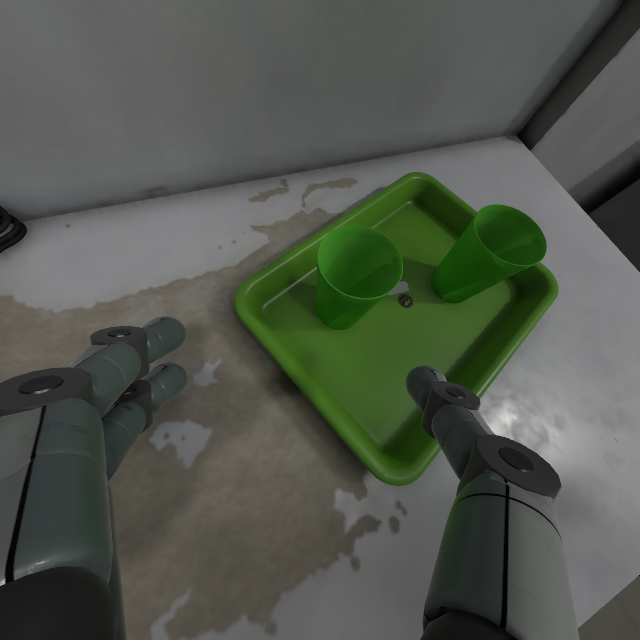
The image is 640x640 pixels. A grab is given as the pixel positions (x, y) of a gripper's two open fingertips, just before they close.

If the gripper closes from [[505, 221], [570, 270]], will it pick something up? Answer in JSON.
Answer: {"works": false, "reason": "slips"}

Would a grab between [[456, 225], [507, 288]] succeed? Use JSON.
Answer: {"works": true}

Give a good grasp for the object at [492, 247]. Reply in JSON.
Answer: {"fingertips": [[458, 224], [521, 281]]}

